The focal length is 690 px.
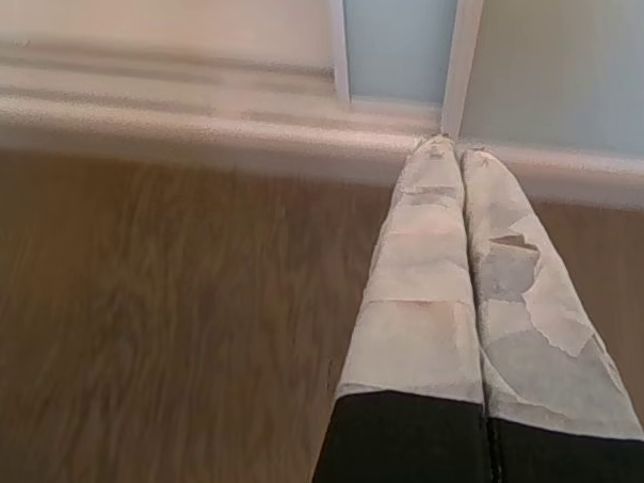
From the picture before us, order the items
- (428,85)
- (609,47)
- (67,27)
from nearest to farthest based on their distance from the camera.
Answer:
(609,47) < (428,85) < (67,27)

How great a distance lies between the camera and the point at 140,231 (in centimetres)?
78.9

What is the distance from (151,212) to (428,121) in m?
0.33

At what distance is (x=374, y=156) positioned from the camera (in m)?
0.75

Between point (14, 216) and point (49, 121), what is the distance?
11.6cm

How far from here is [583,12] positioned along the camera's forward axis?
514mm

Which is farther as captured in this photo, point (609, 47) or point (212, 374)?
point (212, 374)

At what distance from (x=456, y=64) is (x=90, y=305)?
1.506 ft

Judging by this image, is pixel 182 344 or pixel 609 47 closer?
pixel 609 47

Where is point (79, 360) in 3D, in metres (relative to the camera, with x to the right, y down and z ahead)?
(-0.245, 0.121, 0.737)

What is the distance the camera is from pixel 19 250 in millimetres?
790

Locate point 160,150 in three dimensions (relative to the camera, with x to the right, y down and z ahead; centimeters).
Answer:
(-18.1, -10.5, 80.1)

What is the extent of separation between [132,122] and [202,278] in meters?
0.19

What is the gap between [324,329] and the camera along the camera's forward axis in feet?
2.40

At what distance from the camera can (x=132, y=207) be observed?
0.80 m

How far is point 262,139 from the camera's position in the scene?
2.475 feet

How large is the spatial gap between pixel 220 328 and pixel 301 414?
0.12m

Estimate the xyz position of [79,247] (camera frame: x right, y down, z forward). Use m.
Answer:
(-0.264, 0.005, 0.787)

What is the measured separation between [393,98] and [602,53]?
233 millimetres

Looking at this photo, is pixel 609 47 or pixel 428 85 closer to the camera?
pixel 609 47

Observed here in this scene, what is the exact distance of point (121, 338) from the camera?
744 mm

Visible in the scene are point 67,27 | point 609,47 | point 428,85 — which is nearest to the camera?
point 609,47

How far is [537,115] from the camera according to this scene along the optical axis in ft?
2.13
